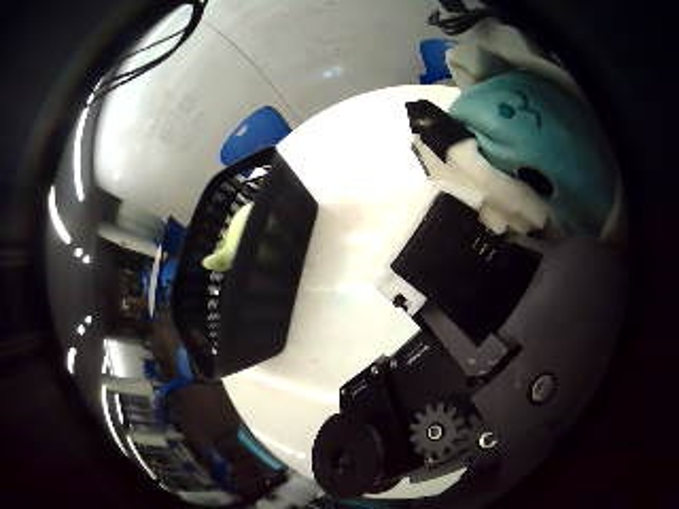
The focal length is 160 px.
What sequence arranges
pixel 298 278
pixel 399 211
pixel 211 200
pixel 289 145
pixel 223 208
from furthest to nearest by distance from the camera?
pixel 289 145
pixel 223 208
pixel 211 200
pixel 298 278
pixel 399 211

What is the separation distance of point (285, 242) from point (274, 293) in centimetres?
7.6

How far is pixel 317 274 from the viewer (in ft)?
0.858

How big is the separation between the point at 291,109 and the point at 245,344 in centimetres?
182.2

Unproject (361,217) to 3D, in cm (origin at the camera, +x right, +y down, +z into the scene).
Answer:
(3.9, -5.4, 25.6)

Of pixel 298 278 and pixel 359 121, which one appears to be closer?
pixel 298 278

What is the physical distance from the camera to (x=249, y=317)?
0.571ft

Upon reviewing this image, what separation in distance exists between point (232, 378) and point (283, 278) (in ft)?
1.107

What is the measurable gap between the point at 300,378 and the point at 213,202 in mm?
446

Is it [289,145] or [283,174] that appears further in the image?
[289,145]

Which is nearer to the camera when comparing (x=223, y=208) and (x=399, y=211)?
(x=399, y=211)

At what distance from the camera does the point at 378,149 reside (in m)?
0.283

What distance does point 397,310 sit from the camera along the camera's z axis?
7.65 inches

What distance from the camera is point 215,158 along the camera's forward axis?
4.948ft

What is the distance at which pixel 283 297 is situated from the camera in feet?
0.768

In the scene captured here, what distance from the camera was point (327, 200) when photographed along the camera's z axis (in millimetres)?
299

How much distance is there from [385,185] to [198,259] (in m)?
0.459

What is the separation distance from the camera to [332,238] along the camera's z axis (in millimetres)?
270

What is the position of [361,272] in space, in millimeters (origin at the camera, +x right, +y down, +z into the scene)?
(35, 32, 231)

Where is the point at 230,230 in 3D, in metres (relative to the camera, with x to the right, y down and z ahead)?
(-0.164, -0.031, 0.213)

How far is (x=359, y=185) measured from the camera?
0.277 metres

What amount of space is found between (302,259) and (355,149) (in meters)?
0.259

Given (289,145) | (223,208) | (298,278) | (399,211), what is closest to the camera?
(399,211)
